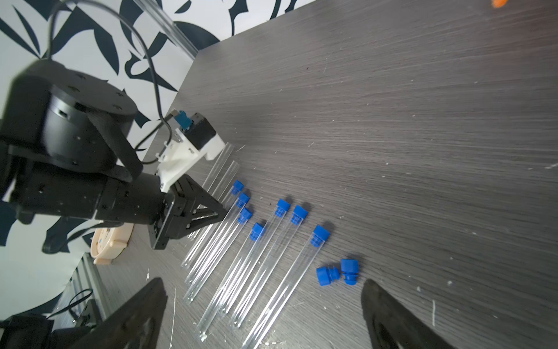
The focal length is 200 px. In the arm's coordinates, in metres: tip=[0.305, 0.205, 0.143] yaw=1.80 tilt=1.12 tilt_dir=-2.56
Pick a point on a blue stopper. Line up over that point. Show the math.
Blue stopper: pixel (349, 264)
Going straight down, the gripper lands at: (348, 295)
Gap right in the image ≈ 0.010 m
Gap up in the image ≈ 0.023 m
Image right, in the arm's axes = (cos(yaw), sin(yaw)) = (cos(1.80), sin(1.80)) = (-0.227, 0.974)
Image up, in the arm's axes = (-sin(yaw), cos(yaw)) = (-0.974, -0.227)
Move = gap right · image right + gap up · image up = 0.010 · (-0.227, 0.974) + 0.023 · (-0.974, -0.227) = (-0.025, 0.005) m
Target = tip + move = (0.305, 0.205) + (-0.025, 0.005) = (0.280, 0.210) m
Length of the move = √((-0.025)² + 0.005²) = 0.025 m
Already lined up (within 0.02 m)? 0.025 ≥ 0.02, so no
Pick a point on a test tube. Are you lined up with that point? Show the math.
Test tube: pixel (277, 249)
Going straight down, the gripper lands at: (348, 295)
Gap right in the image ≈ -0.079 m
Gap up in the image ≈ 0.049 m
Image right, in the arm's axes = (cos(yaw), sin(yaw)) = (cos(1.80), sin(1.80)) = (-0.227, 0.974)
Image up, in the arm's axes = (-sin(yaw), cos(yaw)) = (-0.974, -0.227)
Move = gap right · image right + gap up · image up = -0.079 · (-0.227, 0.974) + 0.049 · (-0.974, -0.227) = (-0.030, -0.088) m
Target = tip + move = (0.305, 0.205) + (-0.030, -0.088) = (0.275, 0.117) m
Length of the move = √((-0.030)² + (-0.088)²) = 0.093 m
Lined up (within 0.02 m)? 0.093 ≥ 0.02, so no
